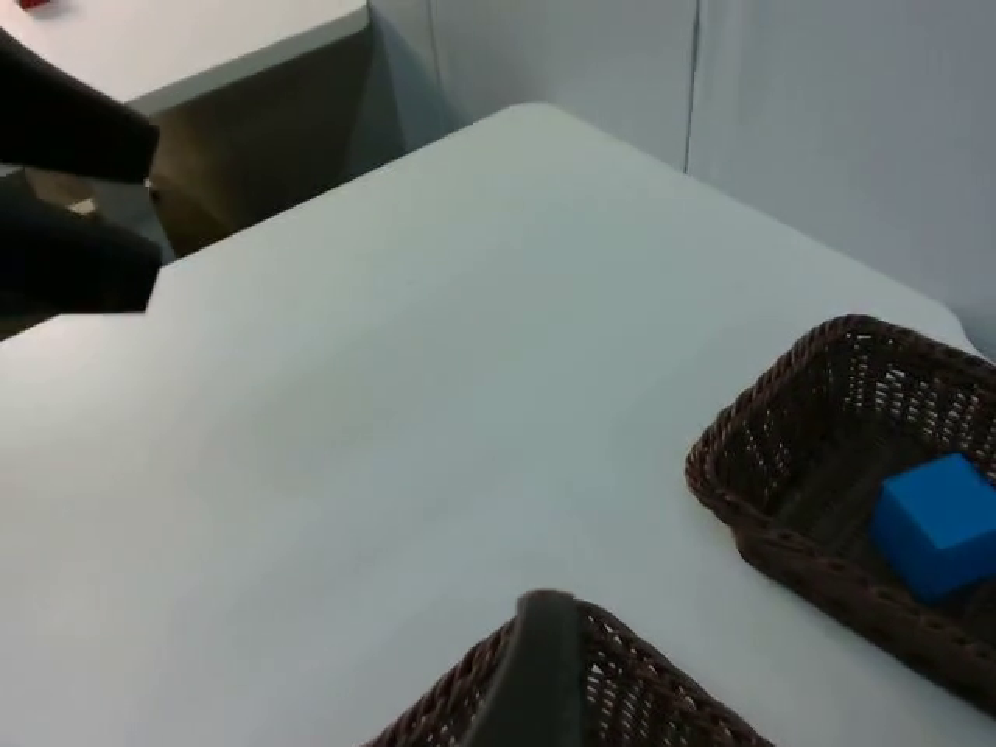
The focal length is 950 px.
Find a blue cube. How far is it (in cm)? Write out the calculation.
Location: (937, 525)
Edge pixels: (912, 468), (965, 586)
Size in the image = sqrt((965 - 912)^2 + (586 - 468)^2) = 129 px
True size: about 6.9 cm
Distance = focal length * true size / size in the image = 950 * 6.9 / 129 = 50.8 cm
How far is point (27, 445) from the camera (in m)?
0.689
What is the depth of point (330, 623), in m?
0.564
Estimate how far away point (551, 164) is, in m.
0.905
